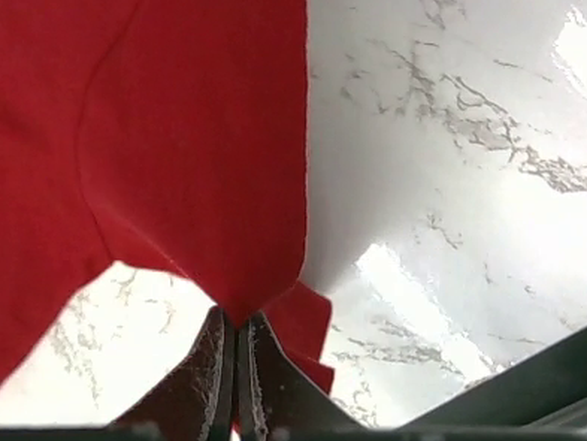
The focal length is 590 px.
Query: Estimate depth: the point at x=366, y=313. In m, please. Leave out the unit.
Result: 0.273
Query: Is the point at x=11, y=214 set back farther from the camera than the point at x=103, y=78?
Result: Yes.
Query: Between the point at x=11, y=214 and the point at x=333, y=148, how far is it, in m? Leave out the unit.
Result: 0.188
